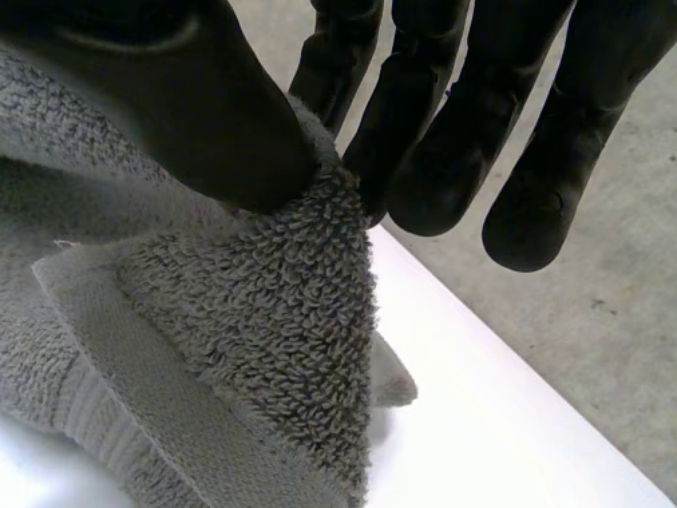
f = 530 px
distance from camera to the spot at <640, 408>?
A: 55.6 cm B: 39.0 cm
A: 55.6 cm

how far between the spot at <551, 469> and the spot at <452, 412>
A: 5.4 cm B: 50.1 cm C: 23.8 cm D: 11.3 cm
D: 11.3 cm

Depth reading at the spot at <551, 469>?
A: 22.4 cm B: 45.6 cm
B: 45.6 cm

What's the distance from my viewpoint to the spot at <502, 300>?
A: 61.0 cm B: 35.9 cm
A: 61.0 cm

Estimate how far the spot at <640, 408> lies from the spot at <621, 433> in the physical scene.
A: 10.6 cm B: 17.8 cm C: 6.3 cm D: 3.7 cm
D: 3.7 cm

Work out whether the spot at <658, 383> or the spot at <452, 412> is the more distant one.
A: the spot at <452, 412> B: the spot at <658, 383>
B: the spot at <658, 383>

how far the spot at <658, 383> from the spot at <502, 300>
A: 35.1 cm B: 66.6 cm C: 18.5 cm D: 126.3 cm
C: 18.5 cm

